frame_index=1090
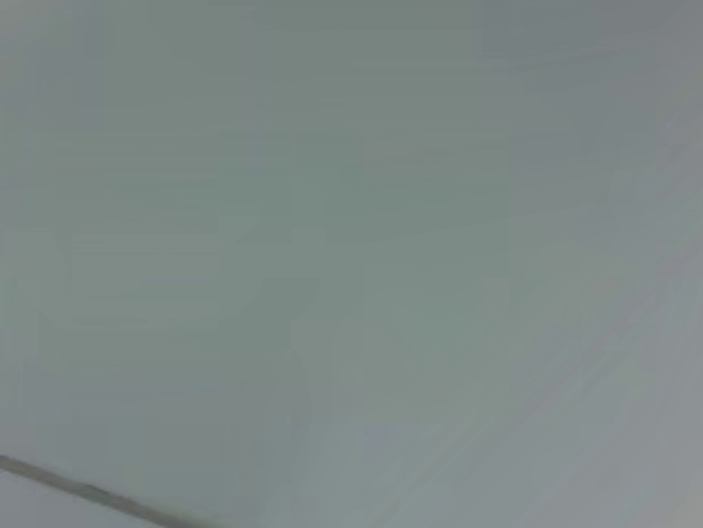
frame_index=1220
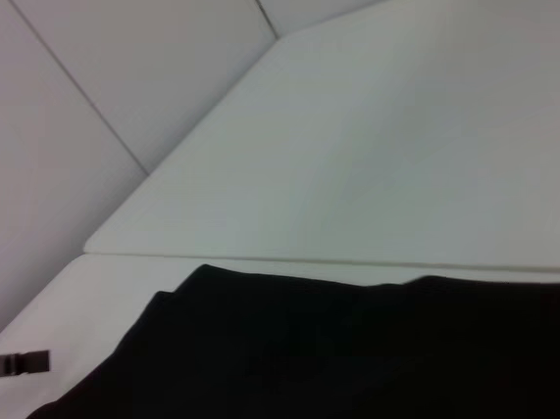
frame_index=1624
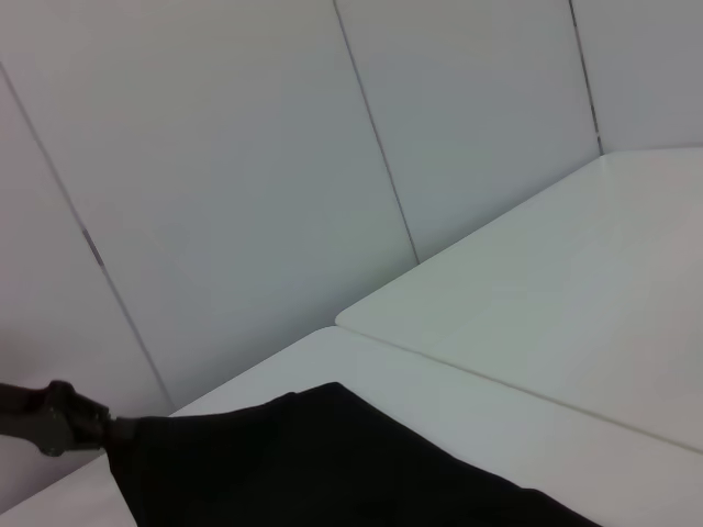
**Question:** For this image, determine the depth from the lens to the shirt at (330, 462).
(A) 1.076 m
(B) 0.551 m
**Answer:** (B) 0.551 m

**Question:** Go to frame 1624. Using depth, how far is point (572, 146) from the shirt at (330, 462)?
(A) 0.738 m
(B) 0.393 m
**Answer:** (A) 0.738 m

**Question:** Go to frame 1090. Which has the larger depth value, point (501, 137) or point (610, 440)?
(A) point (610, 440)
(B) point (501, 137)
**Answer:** (B) point (501, 137)

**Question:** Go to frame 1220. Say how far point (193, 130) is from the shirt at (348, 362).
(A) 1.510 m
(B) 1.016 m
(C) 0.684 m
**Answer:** (C) 0.684 m

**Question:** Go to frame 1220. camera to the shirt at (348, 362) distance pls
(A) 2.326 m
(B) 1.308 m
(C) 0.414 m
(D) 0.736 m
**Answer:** (C) 0.414 m

